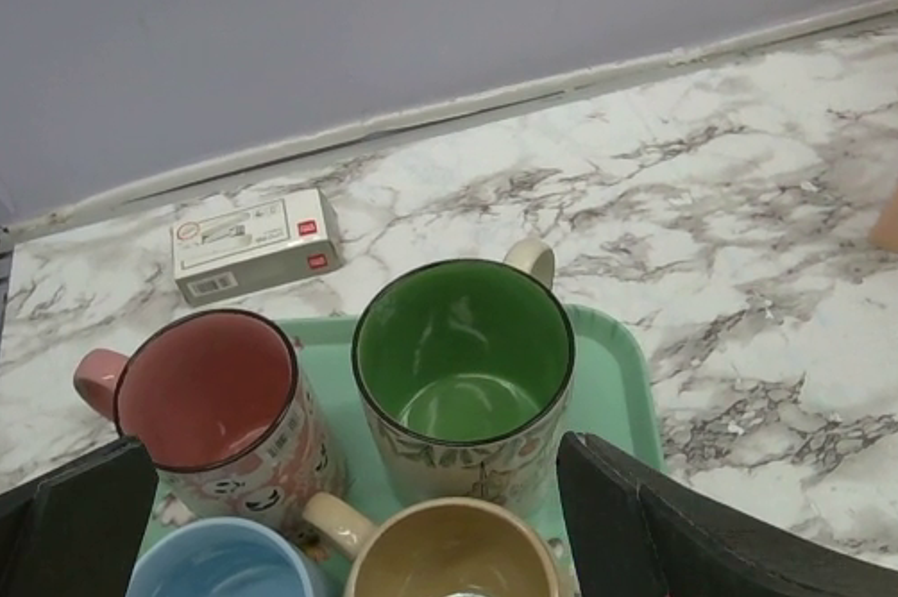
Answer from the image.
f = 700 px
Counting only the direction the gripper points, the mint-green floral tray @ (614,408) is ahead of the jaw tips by 16 centimeters.
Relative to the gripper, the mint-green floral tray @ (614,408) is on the right.
